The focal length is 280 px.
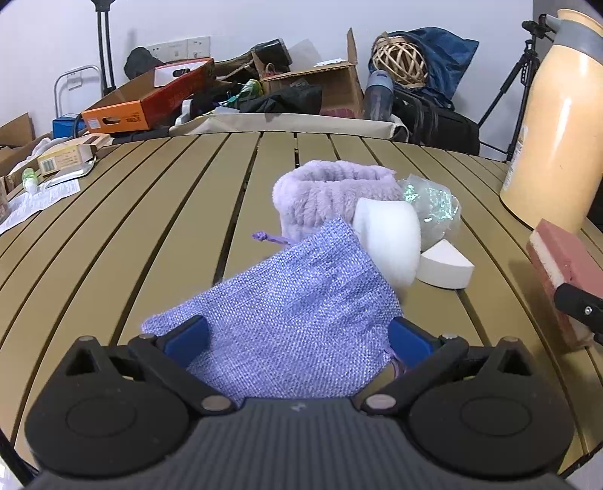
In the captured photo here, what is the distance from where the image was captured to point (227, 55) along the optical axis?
0.81 metres

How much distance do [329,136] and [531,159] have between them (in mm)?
346

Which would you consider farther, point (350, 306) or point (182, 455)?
point (350, 306)

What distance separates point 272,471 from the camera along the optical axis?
0.04 m

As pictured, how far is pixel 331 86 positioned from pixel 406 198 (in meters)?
0.50

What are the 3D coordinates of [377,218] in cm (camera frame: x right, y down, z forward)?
(4.2, -1.8, 14.9)

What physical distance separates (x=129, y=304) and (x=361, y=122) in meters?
0.51

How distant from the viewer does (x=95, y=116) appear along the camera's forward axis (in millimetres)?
481

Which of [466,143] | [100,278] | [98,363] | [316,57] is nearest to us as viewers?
[98,363]

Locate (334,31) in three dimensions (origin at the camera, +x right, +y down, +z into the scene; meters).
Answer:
(0.121, -0.775, 0.765)

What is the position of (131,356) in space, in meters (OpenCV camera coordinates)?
(-0.058, 0.036, 0.079)

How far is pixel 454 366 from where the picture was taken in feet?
0.25

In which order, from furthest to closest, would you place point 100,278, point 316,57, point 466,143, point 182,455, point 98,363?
point 316,57, point 466,143, point 100,278, point 98,363, point 182,455

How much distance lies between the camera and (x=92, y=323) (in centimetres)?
14.9

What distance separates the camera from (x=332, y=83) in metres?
0.57

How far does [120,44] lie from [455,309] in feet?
4.22

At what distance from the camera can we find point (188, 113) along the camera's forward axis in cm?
57.6

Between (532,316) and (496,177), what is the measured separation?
0.34 metres

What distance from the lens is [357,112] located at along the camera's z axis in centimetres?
59.2

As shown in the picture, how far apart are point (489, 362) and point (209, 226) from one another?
8.99 inches

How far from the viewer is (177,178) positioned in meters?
0.32

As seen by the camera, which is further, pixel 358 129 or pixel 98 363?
pixel 358 129
